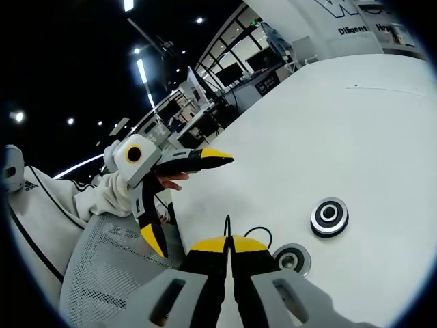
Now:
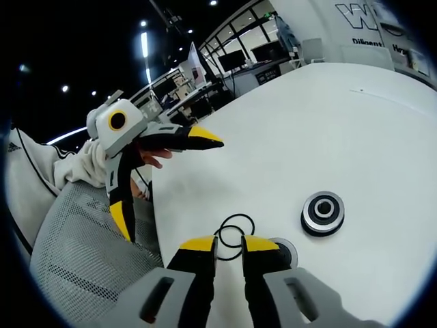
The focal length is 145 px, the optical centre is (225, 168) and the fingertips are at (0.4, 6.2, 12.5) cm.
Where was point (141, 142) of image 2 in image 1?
[158, 169]
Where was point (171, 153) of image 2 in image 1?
[187, 175]
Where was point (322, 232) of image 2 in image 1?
[329, 234]
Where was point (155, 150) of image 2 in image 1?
[172, 175]
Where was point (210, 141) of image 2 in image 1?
[221, 159]
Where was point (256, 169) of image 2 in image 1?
[267, 183]
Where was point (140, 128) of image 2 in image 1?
[155, 158]
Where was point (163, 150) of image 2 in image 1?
[180, 174]
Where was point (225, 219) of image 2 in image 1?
[245, 233]
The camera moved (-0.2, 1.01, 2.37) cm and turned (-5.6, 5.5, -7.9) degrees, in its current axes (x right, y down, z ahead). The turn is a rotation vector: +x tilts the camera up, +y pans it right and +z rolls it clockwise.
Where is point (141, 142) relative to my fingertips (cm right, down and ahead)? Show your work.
Same point in image 1: (158, 169)
Lens distortion: too large to triangulate
Depth ≈ 19.7 cm
Right of the camera ≈ -13.2 cm
Down from the camera ≈ -4.0 cm
Offset = (right, down, depth) − fingertips = (-13.2, -4.0, 19.7) − (0.4, 6.2, 12.5) = (-13.6, -10.2, 7.2) cm
Between the fingers? no
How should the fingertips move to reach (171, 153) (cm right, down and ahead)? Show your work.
Same point in image 1: (187, 175)
Lens distortion: small
With the camera's turn undone = (187, 175) rotated by (5.6, -5.5, 7.9) degrees = (172, 154)
Shift in x = 172 − 171 = 1 px, too small to triangulate
Depth ≈ 24.4 cm
Right of the camera ≈ -9.7 cm
Down from the camera ≈ -2.6 cm
Offset = (right, down, depth) − fingertips = (-9.7, -2.6, 24.4) − (0.4, 6.2, 12.5) = (-10.1, -8.8, 11.9) cm
Between the fingers? no
